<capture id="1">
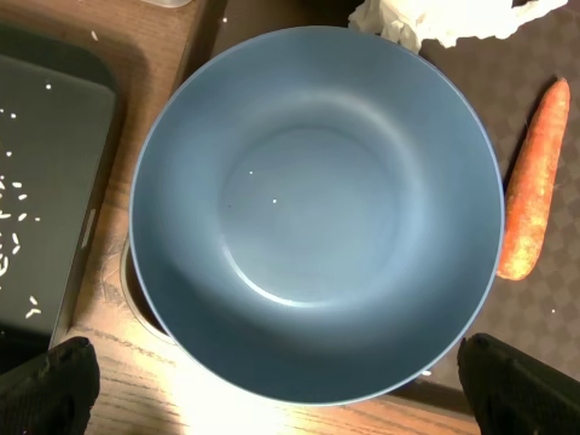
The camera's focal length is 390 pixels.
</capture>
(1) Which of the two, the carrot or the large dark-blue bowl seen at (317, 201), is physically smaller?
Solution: carrot
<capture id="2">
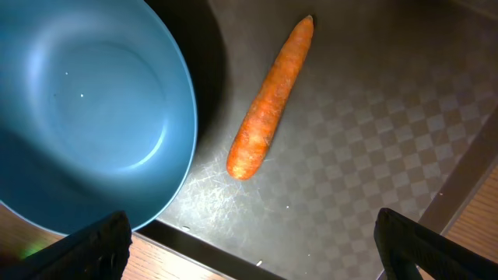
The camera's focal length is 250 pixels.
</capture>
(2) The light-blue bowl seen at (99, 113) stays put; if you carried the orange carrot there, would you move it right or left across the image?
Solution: left
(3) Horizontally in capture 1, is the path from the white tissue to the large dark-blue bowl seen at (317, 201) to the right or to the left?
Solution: left
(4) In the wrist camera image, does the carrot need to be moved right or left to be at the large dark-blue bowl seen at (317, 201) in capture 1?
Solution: left
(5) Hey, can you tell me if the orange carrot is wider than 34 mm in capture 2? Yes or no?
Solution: no
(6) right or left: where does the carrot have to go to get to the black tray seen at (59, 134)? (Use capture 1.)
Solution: left
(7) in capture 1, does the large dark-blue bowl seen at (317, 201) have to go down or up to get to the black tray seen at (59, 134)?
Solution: up
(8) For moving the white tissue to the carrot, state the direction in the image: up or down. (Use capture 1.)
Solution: down
